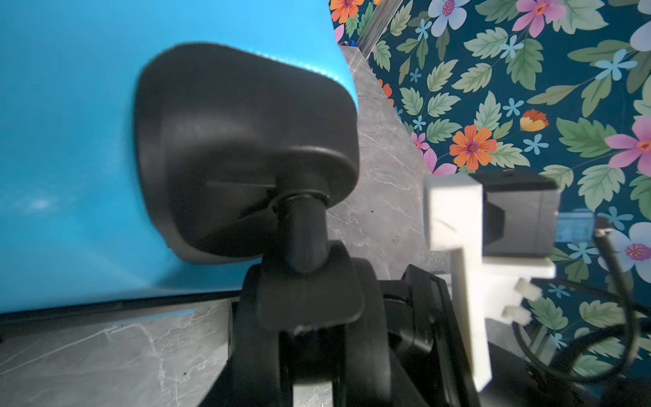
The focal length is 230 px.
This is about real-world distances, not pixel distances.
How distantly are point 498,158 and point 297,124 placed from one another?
51.6cm

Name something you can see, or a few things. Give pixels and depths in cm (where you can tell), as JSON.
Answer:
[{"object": "black spinner wheel", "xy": [308, 301]}, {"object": "wheel housing", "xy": [240, 149], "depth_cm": 6.0}]

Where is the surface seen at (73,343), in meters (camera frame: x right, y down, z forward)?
(-0.221, 0.115, 0.194)

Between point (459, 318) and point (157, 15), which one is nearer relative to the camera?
point (157, 15)

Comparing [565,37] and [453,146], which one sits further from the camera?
[453,146]

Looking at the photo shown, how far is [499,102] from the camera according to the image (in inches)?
17.01

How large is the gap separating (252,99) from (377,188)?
39.1 centimetres

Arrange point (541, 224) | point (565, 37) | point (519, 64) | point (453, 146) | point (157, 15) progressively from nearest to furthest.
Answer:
1. point (157, 15)
2. point (541, 224)
3. point (565, 37)
4. point (519, 64)
5. point (453, 146)

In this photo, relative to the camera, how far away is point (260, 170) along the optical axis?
0.214 feet

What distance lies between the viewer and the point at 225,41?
2.43 inches

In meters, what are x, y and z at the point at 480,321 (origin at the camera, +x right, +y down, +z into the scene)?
(0.068, 0.048, 0.103)

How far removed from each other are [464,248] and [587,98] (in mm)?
447

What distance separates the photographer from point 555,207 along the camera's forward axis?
0.092m

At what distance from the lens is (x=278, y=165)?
6.5 cm

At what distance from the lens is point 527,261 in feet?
0.322

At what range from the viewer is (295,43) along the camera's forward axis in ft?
0.233

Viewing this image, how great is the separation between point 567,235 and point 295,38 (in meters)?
0.544

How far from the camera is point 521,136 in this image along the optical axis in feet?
1.375
